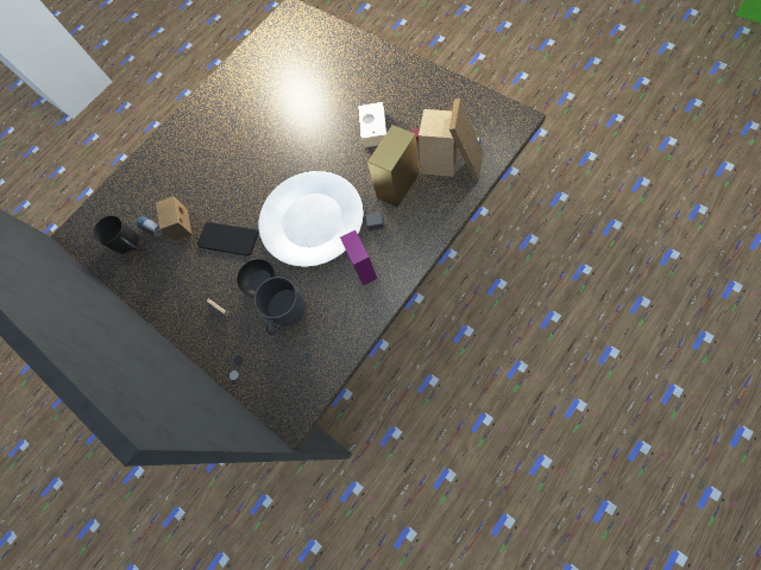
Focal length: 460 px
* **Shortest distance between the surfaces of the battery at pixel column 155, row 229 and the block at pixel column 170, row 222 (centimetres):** 1.8 cm
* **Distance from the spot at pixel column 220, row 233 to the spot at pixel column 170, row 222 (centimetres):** 11.9 cm
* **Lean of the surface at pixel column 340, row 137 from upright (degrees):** 90°
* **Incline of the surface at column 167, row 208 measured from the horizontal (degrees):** 0°
